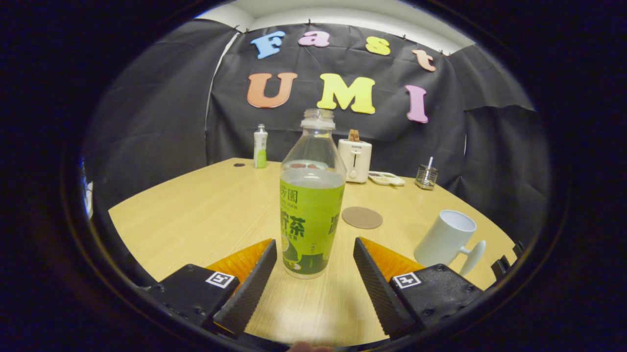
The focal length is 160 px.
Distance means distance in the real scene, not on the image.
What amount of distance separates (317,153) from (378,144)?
79.4cm

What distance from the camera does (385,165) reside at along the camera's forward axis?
2.737ft

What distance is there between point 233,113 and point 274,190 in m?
0.679

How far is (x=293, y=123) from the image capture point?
789mm

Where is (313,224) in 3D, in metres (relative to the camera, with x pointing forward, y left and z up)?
(0.120, 0.004, -0.041)

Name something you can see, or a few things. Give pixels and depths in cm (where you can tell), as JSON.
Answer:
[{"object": "round cork coaster", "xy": [362, 217], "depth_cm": 31.3}, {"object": "uncapped clear plastic bottle", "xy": [311, 205]}]

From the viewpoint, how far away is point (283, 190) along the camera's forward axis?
0.393ft

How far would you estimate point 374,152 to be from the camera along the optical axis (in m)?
0.819

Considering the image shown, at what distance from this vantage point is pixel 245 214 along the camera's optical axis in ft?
0.935

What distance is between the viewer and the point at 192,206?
26.9cm

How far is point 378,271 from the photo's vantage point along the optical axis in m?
0.082

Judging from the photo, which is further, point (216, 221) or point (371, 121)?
point (371, 121)

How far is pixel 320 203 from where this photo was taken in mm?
115

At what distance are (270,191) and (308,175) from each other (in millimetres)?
330

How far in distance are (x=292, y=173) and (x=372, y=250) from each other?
98 mm

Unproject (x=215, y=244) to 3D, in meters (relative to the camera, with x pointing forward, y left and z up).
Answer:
(0.181, 0.156, -0.115)

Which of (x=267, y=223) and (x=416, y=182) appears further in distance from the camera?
(x=416, y=182)

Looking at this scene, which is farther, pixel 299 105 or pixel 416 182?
pixel 299 105
